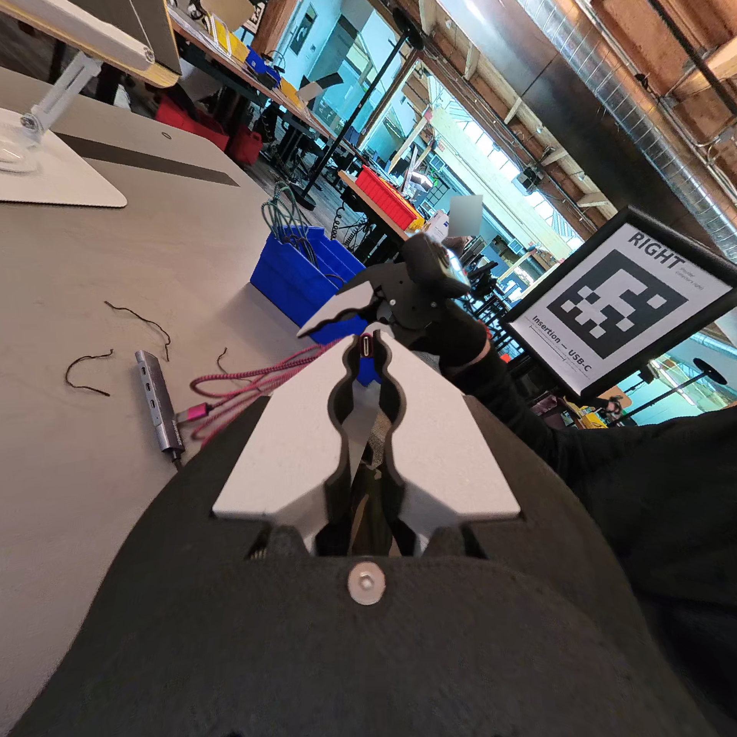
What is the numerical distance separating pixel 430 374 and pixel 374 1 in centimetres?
769.0

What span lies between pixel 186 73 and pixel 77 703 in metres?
3.843

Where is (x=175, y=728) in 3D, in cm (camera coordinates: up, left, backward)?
(-4.2, 2.3, -3.6)

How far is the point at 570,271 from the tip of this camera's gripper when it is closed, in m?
0.662

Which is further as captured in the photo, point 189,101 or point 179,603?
point 189,101

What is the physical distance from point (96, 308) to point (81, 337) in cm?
4.3

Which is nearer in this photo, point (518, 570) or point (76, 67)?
point (518, 570)

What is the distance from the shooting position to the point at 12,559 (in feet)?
0.567

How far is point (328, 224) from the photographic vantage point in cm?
392.4

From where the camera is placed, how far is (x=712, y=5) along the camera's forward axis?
99.13 inches

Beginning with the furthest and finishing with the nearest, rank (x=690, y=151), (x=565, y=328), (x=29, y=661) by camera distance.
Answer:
(x=690, y=151) > (x=565, y=328) > (x=29, y=661)

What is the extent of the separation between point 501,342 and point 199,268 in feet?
12.966

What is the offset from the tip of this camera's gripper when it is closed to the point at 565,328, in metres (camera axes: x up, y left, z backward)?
(0.068, -0.405, -0.483)

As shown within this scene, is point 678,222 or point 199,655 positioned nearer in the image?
point 199,655

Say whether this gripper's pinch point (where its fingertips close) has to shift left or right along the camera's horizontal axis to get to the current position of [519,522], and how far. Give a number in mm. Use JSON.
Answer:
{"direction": "right", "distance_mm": 30}

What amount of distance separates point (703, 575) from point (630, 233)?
566 millimetres

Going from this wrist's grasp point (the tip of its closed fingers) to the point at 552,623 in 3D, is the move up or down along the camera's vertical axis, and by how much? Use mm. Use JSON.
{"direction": "down", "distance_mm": 52}

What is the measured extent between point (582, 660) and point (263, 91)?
330.1 centimetres

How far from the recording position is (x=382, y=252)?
2657 mm

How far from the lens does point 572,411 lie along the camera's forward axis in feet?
7.844

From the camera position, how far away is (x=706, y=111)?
9.770 ft

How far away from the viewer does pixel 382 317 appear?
34.1cm

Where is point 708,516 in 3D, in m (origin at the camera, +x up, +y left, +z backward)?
(-0.137, -0.315, -0.286)

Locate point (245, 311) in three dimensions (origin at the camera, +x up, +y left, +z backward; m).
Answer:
(0.085, 0.184, -0.460)

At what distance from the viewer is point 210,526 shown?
0.061 m

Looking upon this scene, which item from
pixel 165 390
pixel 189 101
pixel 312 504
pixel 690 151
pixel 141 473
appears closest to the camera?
pixel 312 504

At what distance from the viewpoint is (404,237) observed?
180.6cm
